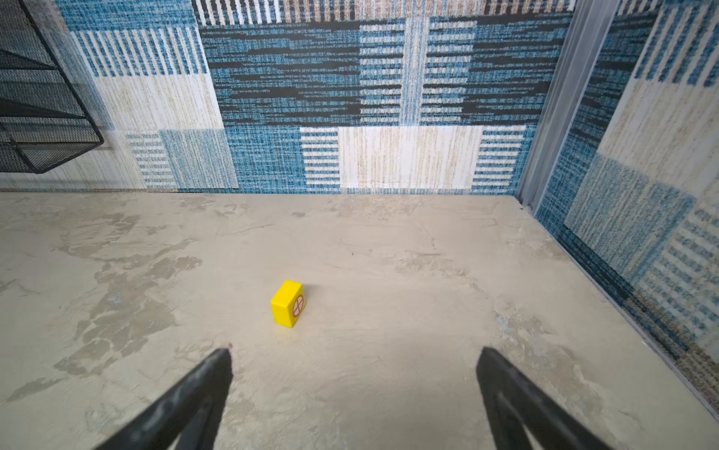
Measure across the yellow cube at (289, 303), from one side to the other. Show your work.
True span: about 3.2 cm
Opposite edges: (275, 295), (302, 311)
Span in pixels = sqrt((302 - 275)^2 + (311 - 295)^2) = 31 px
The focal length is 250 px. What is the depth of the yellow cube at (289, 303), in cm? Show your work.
Distance from the camera = focal length * true span / span in pixels = 250 * 3.2 / 31 = 25.8 cm
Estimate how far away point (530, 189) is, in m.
0.46
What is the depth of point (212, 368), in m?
0.08
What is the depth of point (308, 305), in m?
0.27
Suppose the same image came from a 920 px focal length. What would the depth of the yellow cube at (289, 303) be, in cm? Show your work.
Distance from the camera = focal length * true span / span in pixels = 920 * 3.2 / 31 = 95.0 cm
